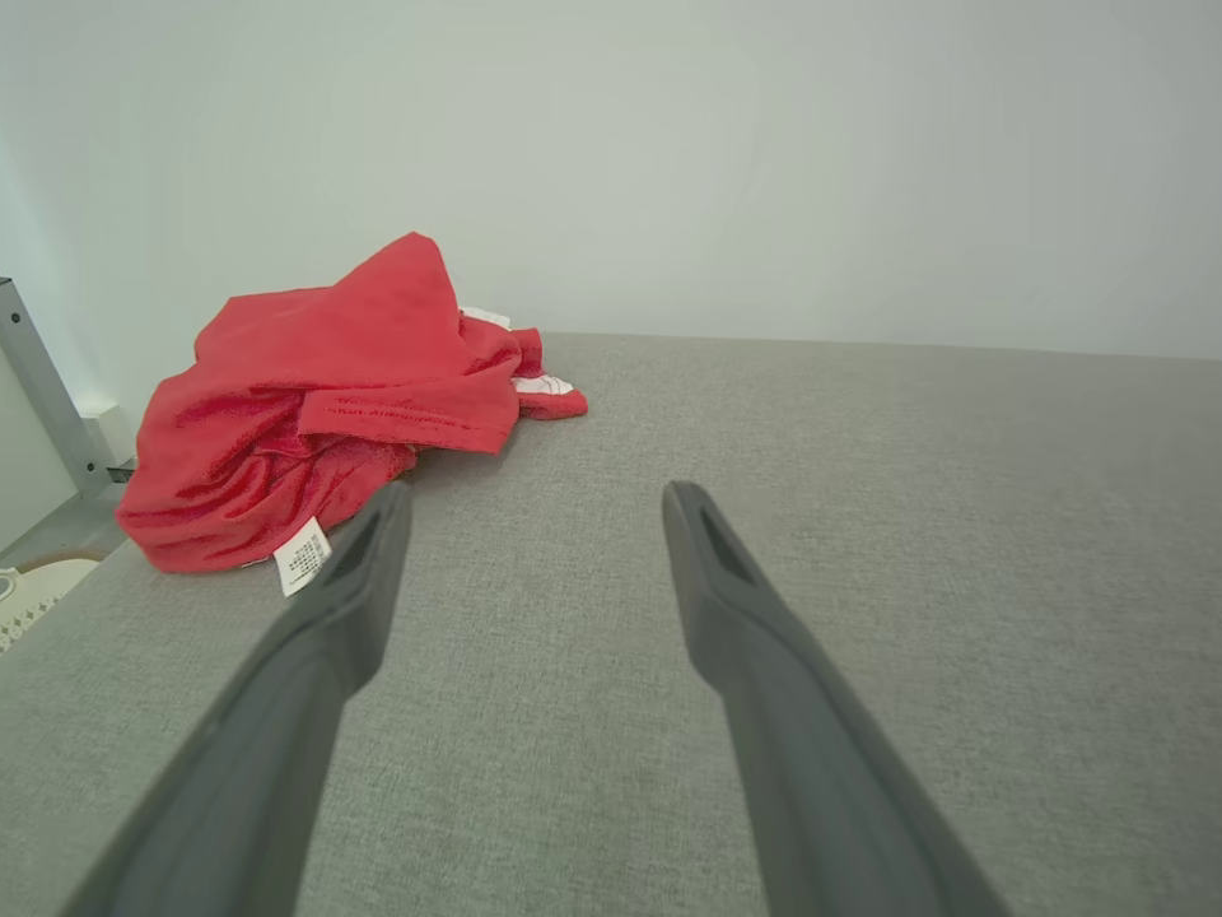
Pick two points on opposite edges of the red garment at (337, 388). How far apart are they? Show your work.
Real span ≈ 21.2 cm
Edges: (129, 482), (486, 321)
Span in the image = √((486 - 129)² + (482 - 321)²) = 392 px
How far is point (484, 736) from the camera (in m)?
0.22
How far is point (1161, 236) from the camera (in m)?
0.52
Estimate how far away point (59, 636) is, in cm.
29.1
